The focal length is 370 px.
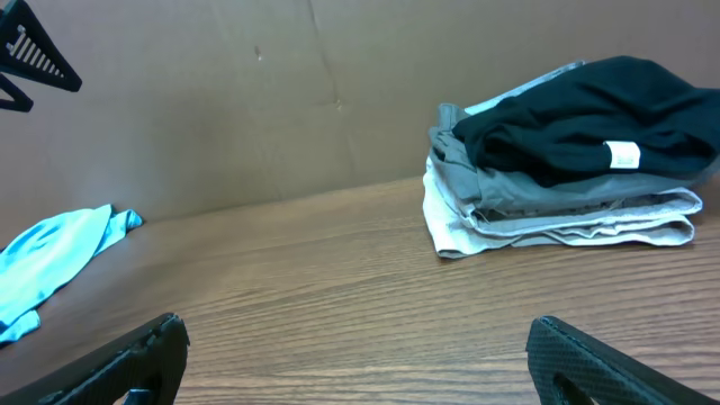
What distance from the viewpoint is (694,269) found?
315mm

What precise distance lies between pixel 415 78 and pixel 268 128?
10.28 inches

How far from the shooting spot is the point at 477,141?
1.340ft

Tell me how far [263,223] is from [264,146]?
0.456 ft

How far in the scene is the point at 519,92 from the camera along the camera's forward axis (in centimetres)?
55.3

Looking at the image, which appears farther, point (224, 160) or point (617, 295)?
point (224, 160)

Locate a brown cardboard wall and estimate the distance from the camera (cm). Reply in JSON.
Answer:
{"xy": [225, 91], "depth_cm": 60.5}

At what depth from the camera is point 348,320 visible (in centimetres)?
36.1

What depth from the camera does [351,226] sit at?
0.527 meters

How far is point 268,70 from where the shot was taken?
1.923 ft

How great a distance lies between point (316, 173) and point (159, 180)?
0.991ft

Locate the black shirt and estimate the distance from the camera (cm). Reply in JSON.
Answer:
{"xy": [585, 124], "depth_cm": 38.5}

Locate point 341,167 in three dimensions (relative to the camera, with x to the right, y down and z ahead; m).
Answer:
(-0.027, -0.061, 0.659)

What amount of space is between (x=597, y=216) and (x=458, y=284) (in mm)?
158

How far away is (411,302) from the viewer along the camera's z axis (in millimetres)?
363

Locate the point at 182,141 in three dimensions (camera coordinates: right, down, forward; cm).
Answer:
(-31.0, -10.7, 64.9)

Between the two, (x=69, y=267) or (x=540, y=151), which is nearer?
(x=540, y=151)

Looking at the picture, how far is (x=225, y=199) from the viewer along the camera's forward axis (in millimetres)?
696

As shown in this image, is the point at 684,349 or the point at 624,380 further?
the point at 684,349
